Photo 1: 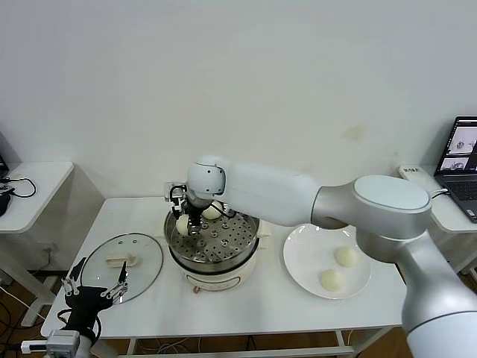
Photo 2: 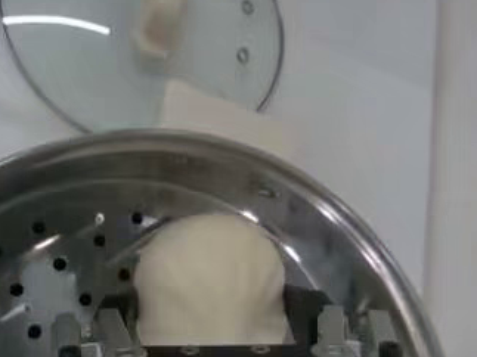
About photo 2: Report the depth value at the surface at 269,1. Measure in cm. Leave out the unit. 53.6
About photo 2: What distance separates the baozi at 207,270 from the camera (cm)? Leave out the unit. 22.6
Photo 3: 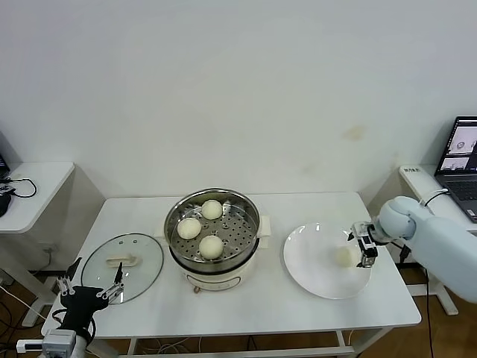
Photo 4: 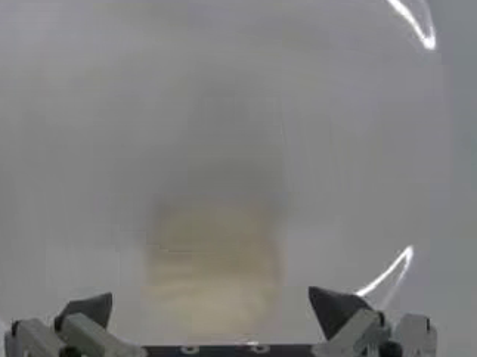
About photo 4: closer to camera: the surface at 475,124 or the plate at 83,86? plate at 83,86
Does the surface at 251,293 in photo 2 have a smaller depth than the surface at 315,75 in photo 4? Yes.
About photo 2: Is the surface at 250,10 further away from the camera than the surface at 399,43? No.
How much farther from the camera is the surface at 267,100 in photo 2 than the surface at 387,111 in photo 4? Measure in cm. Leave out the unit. 17.5
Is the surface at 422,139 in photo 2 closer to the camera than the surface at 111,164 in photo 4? No.
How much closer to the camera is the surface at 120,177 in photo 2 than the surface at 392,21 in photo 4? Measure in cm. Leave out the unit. 6.0
